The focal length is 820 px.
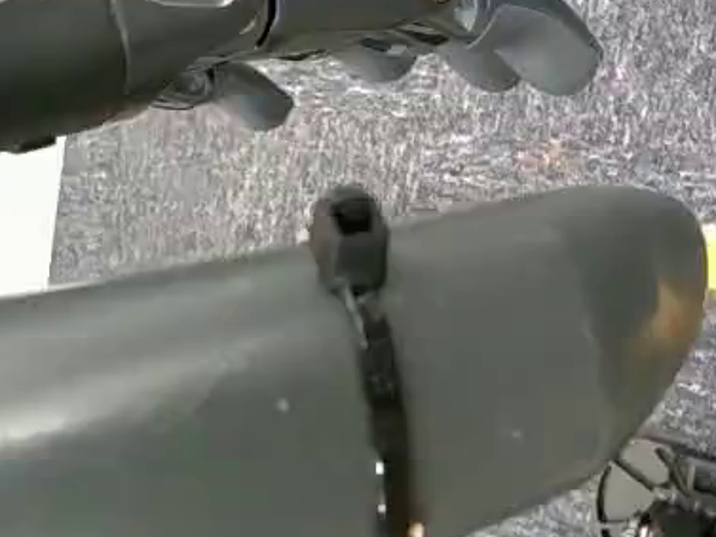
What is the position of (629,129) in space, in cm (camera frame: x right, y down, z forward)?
(20.4, -10.4, 60.5)

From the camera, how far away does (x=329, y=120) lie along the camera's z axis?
80.4 cm

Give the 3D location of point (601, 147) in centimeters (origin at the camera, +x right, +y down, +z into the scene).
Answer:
(18.7, -9.3, 62.0)

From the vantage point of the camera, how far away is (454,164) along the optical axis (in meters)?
0.709

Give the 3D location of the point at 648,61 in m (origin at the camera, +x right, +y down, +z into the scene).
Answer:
(0.216, -0.154, 0.596)

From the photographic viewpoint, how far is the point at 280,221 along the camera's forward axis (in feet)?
2.785

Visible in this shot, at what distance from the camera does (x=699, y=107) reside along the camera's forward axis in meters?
0.571

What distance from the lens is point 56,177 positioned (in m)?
1.122

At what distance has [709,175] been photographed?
1.858 ft

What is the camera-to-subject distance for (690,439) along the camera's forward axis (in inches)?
22.59

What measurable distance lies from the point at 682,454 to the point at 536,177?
0.790 feet

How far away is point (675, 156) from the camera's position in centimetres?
58.3

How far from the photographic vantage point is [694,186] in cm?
57.3
